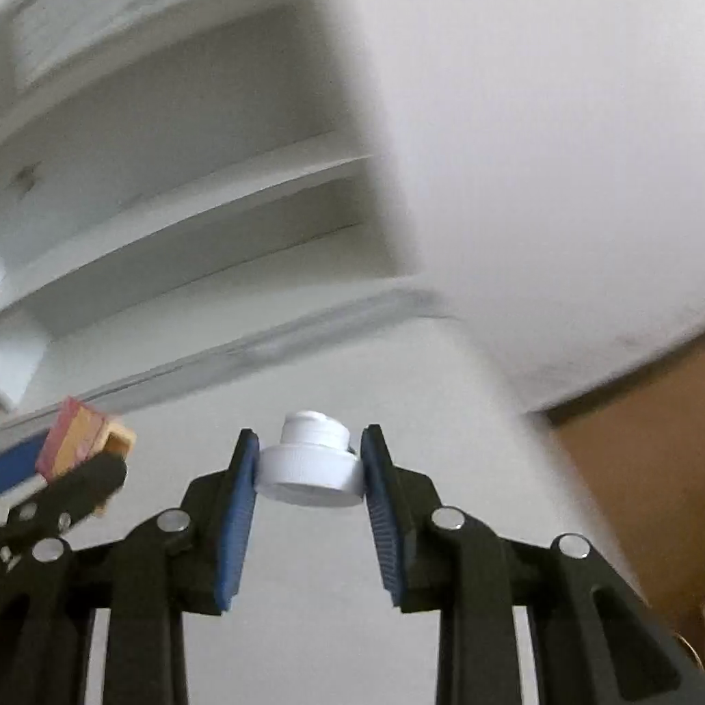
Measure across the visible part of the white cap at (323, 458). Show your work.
True size ≈ 2.7 cm
Edges: (260, 455), (359, 461)
Size in pixels = √((359 - 260)² + (461 - 455)²) = 99 px
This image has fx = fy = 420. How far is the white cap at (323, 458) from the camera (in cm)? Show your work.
Distance = focal length · true size / size in pixels = 420 · 2.7 / 99 = 11.5 cm
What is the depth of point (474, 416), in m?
0.270
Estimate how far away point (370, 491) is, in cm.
10.8
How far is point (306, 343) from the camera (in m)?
0.386
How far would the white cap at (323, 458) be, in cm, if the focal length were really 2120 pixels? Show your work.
Distance = focal length · true size / size in pixels = 2120 · 2.7 / 99 = 57.8 cm
